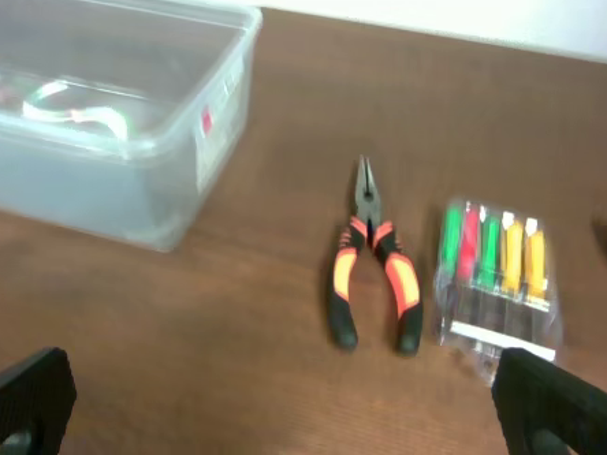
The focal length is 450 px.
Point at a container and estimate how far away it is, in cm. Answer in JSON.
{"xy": [496, 299], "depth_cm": 27.2}
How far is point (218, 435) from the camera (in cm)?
21.8
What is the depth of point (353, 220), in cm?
31.3
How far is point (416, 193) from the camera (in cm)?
34.9
